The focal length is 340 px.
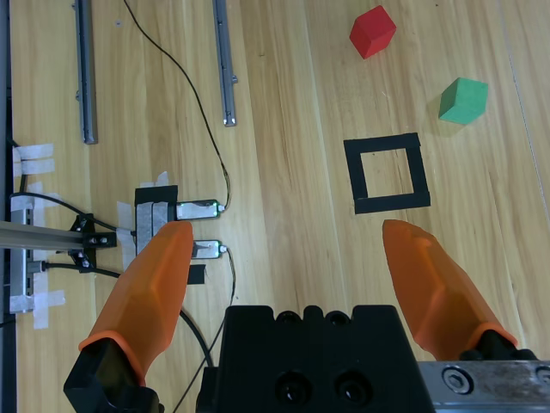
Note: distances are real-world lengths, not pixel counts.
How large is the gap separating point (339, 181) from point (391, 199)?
0.07 meters

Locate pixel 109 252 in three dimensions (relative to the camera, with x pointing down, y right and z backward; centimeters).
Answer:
(5.0, -21.2, -43.0)

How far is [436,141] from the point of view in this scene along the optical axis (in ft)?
1.50

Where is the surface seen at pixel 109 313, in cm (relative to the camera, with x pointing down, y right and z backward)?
(2.7, -4.5, -9.1)

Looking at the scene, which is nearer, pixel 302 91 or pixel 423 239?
pixel 423 239

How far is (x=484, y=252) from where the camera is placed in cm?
43.7

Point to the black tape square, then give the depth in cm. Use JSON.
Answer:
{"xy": [385, 171], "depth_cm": 45.1}

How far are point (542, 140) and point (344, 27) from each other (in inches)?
12.49

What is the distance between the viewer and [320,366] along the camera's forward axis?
68mm

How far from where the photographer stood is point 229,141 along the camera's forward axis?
45.4 cm

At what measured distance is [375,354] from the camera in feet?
0.23

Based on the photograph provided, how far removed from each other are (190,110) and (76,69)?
0.567 ft

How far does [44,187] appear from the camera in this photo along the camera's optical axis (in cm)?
44.1

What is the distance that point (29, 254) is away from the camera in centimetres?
42.6

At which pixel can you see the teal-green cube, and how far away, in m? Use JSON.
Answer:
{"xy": [463, 101], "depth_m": 0.422}

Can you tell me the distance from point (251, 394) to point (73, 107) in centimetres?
51.1

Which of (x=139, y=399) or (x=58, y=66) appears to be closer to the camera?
(x=139, y=399)

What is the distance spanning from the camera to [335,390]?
6.5 cm

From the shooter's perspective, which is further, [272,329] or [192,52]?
[192,52]
